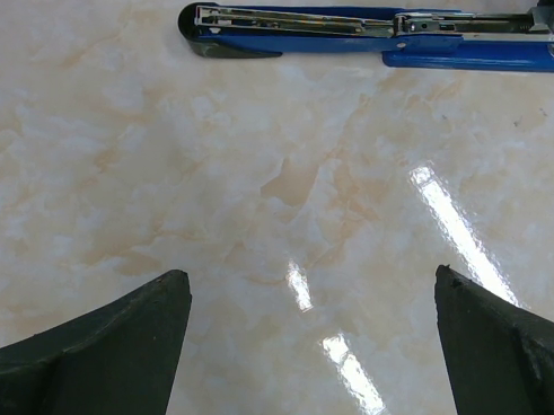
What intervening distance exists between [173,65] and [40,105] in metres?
0.091

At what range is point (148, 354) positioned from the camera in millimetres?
114

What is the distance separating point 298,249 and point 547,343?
217 mm

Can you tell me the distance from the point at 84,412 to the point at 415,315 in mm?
244

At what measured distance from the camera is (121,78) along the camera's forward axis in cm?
30.6

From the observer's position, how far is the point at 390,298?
289 mm

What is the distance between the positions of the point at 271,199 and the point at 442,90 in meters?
0.146

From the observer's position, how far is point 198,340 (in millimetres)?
283

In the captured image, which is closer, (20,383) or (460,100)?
(20,383)

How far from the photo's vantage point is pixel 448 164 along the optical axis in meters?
0.303

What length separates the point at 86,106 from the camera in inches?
11.93

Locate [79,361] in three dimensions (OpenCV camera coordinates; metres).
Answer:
(-0.036, 0.029, 0.083)

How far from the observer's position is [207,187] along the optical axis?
0.975 ft

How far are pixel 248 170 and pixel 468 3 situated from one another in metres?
0.206

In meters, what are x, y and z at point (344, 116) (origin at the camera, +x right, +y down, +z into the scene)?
(0.047, -0.063, 0.306)

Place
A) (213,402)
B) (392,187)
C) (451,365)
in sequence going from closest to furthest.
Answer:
1. (451,365)
2. (213,402)
3. (392,187)

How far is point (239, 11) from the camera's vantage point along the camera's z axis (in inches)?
11.35

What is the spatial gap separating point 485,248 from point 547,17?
155 millimetres

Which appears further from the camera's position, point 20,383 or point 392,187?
point 392,187

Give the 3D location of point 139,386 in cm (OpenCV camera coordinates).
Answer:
(-3.4, 4.4, 10.8)

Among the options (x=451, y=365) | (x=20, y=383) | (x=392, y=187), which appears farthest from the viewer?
(x=392, y=187)

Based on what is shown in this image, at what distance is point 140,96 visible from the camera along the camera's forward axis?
305mm

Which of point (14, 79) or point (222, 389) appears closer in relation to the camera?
point (222, 389)
